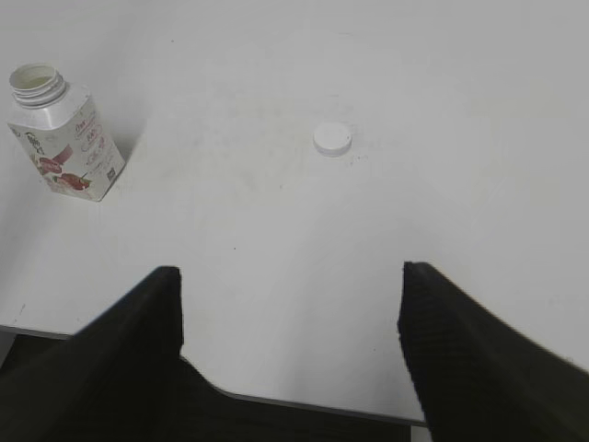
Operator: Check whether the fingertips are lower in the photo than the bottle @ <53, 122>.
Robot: Yes.
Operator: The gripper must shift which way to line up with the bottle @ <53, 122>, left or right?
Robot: Left.
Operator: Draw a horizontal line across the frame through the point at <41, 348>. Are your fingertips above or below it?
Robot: Above.
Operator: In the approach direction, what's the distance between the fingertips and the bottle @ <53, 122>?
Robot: ~26.0cm.
